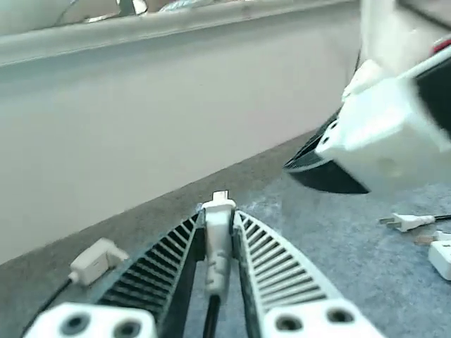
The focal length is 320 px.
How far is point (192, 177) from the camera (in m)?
0.535
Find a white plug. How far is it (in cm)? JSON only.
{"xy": [102, 256], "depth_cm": 35.4}
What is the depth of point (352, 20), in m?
0.628
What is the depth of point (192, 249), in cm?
11.2
